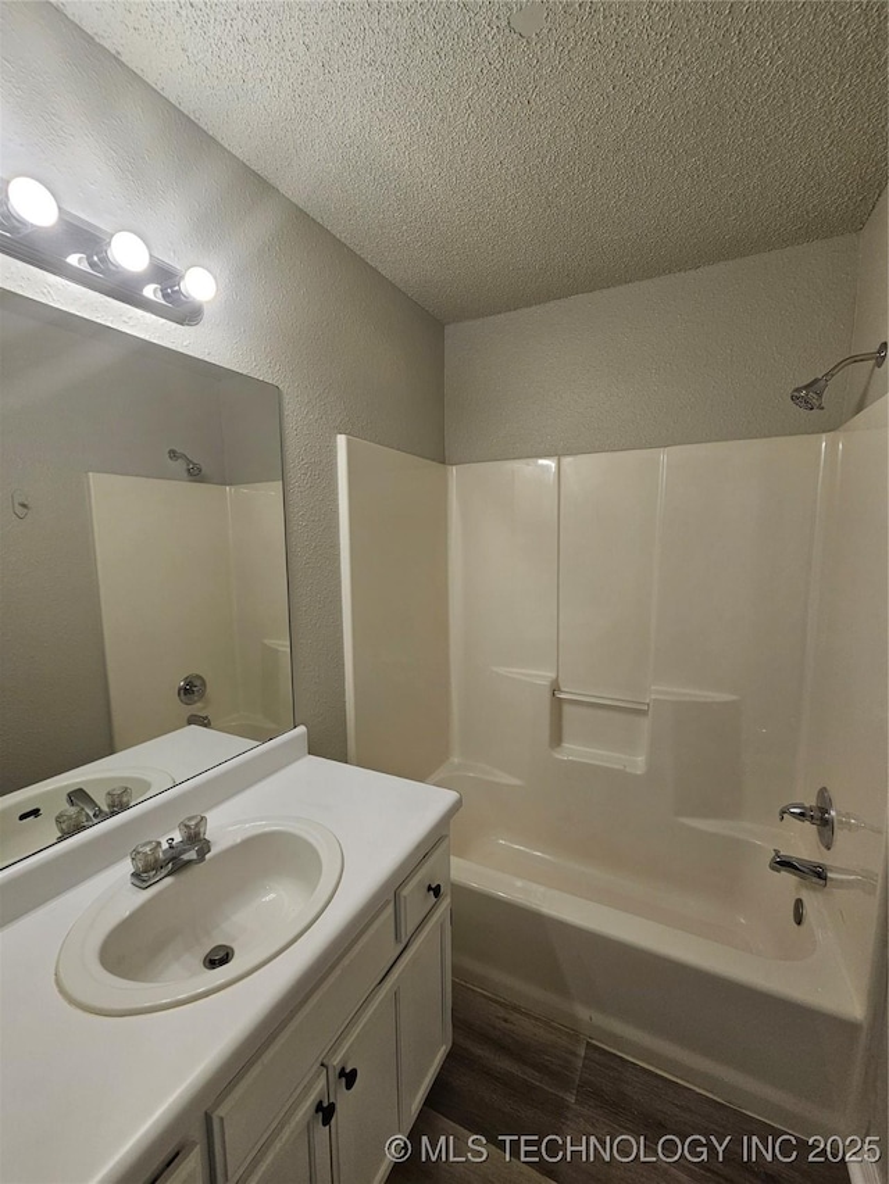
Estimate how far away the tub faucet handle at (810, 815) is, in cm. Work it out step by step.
Opposite edges: (824, 787), (824, 849)
Physical size ≈ 18.5 cm
Size in the image = 849 − 787 = 62 px
Focal length ≈ 450 px
Depth = focal length × physical size ÷ size in the image = 450 × 18.5 ÷ 62 = 134.3 cm
